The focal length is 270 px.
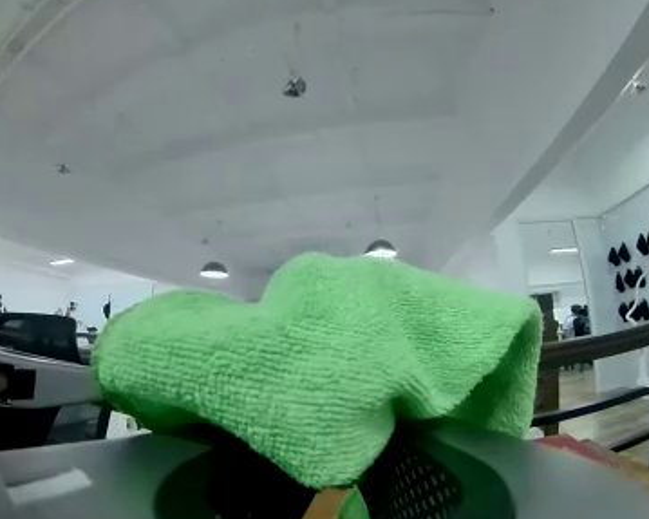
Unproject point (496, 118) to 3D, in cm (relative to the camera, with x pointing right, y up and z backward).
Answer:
(151.5, 128.4, -201.1)

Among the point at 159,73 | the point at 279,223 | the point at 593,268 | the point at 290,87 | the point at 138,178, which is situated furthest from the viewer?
the point at 279,223

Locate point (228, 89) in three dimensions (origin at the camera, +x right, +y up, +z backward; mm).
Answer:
(-1026, 1776, -2548)

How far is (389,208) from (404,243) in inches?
44.35

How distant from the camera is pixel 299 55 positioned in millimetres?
2227

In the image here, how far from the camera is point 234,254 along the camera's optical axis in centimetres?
610.5

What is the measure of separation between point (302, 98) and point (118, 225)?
12.476 ft

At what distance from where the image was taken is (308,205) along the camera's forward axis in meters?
4.666

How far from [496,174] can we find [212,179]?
3740mm

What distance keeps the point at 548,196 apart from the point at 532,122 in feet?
6.176

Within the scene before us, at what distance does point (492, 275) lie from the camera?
320.2cm

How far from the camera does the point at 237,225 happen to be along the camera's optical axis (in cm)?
515.4

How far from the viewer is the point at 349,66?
2351 millimetres

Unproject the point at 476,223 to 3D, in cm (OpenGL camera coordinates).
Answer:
(178.7, 43.8, -291.3)

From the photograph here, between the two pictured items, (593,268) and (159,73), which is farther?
(593,268)

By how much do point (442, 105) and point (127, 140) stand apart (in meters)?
3.907

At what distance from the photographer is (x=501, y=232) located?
298.9 centimetres

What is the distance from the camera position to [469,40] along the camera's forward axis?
1.935 meters

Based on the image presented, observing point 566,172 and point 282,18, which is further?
point 566,172

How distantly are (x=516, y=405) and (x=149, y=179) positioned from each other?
4.767 metres

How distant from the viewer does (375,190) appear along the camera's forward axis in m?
4.301

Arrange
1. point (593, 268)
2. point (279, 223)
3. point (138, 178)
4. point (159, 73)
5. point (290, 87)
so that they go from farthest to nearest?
1. point (279, 223)
2. point (138, 178)
3. point (593, 268)
4. point (159, 73)
5. point (290, 87)

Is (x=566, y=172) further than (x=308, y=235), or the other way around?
(x=308, y=235)
